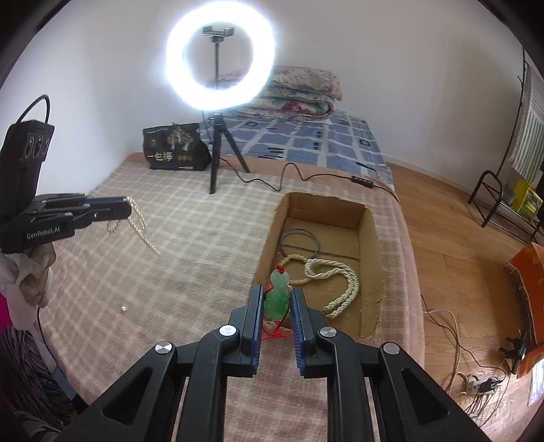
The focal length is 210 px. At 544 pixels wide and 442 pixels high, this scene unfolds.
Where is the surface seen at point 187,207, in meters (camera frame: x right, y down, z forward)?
(-0.204, -0.067, 0.464)

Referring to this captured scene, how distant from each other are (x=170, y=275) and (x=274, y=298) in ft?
0.93

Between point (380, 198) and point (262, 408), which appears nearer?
point (262, 408)

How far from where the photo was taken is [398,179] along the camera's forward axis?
1294 mm

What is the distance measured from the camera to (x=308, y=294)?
315 millimetres

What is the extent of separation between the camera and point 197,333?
26.7cm

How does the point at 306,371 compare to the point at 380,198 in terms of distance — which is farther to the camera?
the point at 380,198

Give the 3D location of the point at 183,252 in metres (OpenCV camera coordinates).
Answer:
(-0.172, 0.032, 0.371)

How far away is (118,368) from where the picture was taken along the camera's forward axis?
0.674 ft

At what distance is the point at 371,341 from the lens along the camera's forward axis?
0.26 metres

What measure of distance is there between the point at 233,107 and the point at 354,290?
1.20 meters

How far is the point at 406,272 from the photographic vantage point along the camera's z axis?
0.35 meters

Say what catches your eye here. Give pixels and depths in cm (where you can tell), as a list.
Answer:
- green jade pendant (278,298): 12.0 cm
- pearl strand (139,215)
- checked blanket (190,245): 38.6 cm

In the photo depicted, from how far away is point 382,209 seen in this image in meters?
0.47

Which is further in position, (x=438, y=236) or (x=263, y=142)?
(x=438, y=236)

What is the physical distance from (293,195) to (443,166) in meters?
1.78

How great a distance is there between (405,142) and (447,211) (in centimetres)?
65.7

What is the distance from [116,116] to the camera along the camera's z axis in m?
0.53
